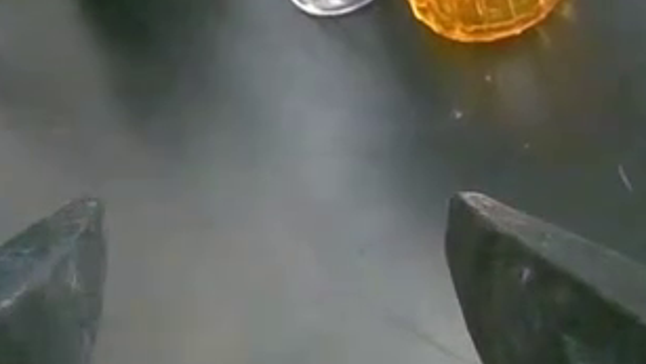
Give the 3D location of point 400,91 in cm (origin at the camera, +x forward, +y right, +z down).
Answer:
(29.5, 3.2, -3.9)

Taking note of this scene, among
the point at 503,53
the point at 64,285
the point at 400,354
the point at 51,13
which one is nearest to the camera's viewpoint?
the point at 64,285

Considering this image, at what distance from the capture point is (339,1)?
0.32 m

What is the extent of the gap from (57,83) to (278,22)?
0.14m

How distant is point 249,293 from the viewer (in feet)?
0.92

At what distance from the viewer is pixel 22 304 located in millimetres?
68

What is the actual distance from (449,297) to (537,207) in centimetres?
4.5

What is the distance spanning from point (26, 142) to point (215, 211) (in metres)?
0.14

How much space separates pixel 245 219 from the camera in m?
0.29

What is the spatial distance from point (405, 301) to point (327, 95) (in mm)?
99

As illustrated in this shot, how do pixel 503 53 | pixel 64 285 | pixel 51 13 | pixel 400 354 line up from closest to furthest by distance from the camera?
pixel 64 285
pixel 400 354
pixel 503 53
pixel 51 13

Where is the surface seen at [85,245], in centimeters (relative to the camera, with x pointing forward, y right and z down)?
(8.7, -3.1, 0.8)

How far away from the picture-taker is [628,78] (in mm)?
265

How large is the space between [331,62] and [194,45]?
0.08m

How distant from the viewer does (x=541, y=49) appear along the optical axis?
0.28 m

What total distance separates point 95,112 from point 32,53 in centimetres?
8.1

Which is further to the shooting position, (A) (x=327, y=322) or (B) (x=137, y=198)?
(B) (x=137, y=198)

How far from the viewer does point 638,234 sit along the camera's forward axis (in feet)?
0.79

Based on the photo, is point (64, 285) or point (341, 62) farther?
point (341, 62)

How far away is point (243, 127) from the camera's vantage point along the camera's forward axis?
1.036 feet

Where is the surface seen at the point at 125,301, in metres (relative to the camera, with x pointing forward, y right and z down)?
(0.297, -0.087, 0.052)

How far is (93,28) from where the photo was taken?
38.6cm

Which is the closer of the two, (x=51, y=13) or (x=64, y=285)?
(x=64, y=285)
